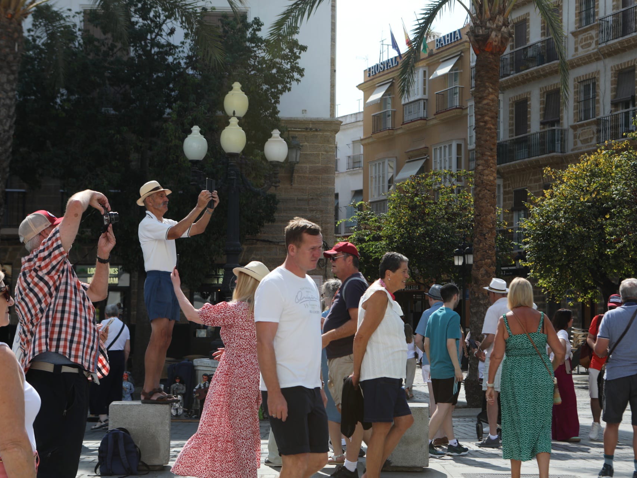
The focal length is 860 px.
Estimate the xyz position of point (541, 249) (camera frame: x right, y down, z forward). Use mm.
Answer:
(6497, 295, 24996)

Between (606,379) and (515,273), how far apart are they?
83.3 ft

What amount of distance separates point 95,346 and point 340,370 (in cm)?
333

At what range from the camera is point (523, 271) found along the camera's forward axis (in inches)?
1283

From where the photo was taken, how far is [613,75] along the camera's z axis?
2967cm

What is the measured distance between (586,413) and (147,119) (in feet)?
39.3

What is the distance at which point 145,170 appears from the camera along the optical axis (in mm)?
20592

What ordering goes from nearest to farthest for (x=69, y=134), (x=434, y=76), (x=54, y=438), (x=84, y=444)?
1. (x=54, y=438)
2. (x=84, y=444)
3. (x=69, y=134)
4. (x=434, y=76)

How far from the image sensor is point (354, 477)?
7333 millimetres

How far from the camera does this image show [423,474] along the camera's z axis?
8.06 m

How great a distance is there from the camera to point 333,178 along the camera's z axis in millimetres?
24033

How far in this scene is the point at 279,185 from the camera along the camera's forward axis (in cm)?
2376

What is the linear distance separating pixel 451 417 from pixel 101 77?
14283 mm

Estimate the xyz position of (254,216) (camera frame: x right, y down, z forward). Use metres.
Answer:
(-1.63, -0.57, 21.81)

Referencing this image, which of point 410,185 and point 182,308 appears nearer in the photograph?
point 182,308

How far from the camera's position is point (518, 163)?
32.8m

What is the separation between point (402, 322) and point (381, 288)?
0.47 metres

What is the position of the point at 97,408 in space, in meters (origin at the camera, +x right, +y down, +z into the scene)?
(-3.23, 2.48, 12.54)

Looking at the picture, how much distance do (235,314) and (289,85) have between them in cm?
1642

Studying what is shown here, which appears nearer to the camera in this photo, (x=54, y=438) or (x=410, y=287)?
(x=54, y=438)

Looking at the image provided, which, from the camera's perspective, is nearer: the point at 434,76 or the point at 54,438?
the point at 54,438

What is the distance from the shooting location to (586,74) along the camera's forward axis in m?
30.9

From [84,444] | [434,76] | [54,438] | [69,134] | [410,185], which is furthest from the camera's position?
[434,76]
